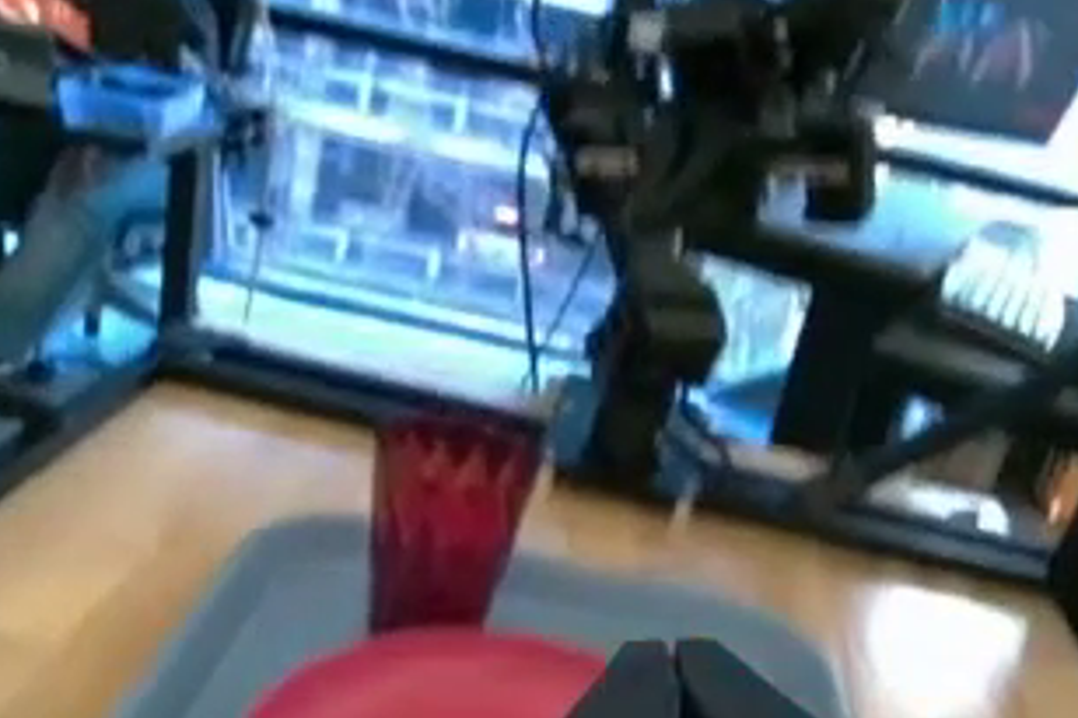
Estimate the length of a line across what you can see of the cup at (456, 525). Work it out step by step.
Real size ≈ 7.6 cm
Edge pixels: (372, 521), (515, 529)
Size in pixels = sqrt((515 - 372)^2 + (529 - 521)^2) = 143 px
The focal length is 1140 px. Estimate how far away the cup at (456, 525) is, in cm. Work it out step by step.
Depth = focal length * real size / size in pixels = 1140 * 7.6 / 143 = 60.6 cm
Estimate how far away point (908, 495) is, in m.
0.976
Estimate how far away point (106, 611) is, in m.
0.598
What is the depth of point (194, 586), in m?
0.639
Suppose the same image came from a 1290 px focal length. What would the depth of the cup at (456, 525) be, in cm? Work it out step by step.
Depth = focal length * real size / size in pixels = 1290 * 7.6 / 143 = 68.6 cm
